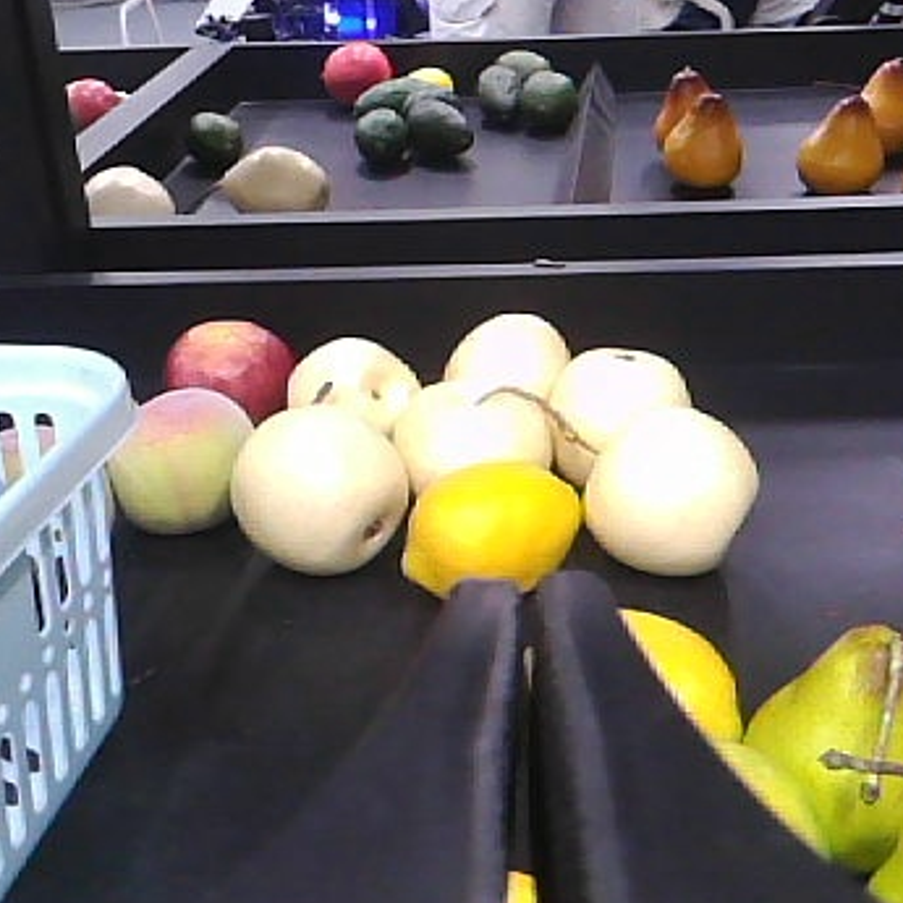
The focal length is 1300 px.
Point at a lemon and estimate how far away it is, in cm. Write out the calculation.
Pixel: (498, 519)
Edge pixels: (406, 535), (580, 519)
Size in pixels = sqrt((580 - 406)^2 + (535 - 519)^2) = 175 px
True size ≈ 8.4 cm
Distance from the camera = focal length * true size / size in pixels = 1300 * 8.4 / 175 = 62.4 cm
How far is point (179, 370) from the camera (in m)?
0.751
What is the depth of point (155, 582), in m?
0.650
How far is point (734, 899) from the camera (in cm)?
6.9
